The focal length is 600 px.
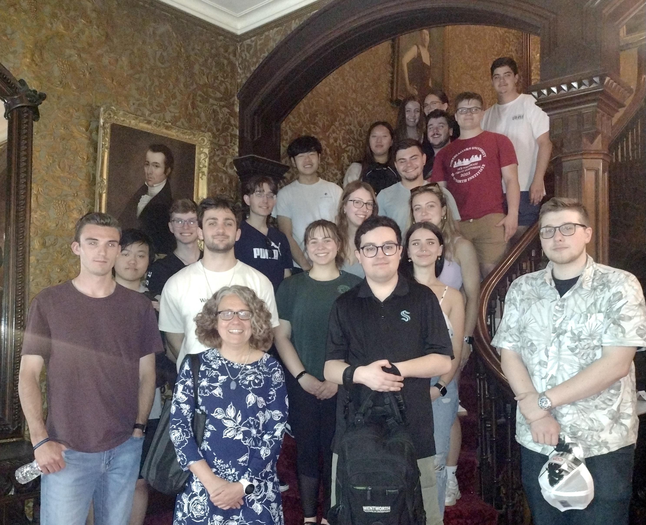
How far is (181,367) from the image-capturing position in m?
2.31

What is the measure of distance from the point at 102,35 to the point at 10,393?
2.34 meters

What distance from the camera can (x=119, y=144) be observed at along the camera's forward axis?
13.1 ft

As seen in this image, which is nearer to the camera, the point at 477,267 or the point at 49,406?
the point at 49,406

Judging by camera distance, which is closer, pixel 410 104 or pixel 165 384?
pixel 165 384

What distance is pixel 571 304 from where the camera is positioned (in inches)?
85.7

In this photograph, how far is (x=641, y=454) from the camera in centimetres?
305

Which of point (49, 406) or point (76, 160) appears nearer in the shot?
point (49, 406)

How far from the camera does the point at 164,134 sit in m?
4.25

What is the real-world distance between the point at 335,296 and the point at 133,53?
8.26 ft

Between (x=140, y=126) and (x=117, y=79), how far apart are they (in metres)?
0.34

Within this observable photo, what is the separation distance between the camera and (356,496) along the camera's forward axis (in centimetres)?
189

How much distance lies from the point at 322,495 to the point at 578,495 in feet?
4.32

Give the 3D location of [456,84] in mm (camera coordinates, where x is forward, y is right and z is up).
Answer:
(6832, 1518, 2029)

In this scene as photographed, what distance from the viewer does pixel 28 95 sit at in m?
3.43

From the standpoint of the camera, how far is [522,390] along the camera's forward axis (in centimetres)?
222

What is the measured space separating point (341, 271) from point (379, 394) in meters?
0.93

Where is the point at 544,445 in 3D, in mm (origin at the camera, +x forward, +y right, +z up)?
(2166, 799, -661)

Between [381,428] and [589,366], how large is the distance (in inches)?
29.8

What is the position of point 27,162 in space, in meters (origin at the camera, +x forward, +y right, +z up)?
(3.43, -1.69, 0.57)

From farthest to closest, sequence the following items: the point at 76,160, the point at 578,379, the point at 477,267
the point at 76,160 > the point at 477,267 > the point at 578,379

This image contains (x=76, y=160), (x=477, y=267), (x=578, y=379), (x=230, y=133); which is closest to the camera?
(x=578, y=379)

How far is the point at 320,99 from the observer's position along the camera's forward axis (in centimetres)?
531
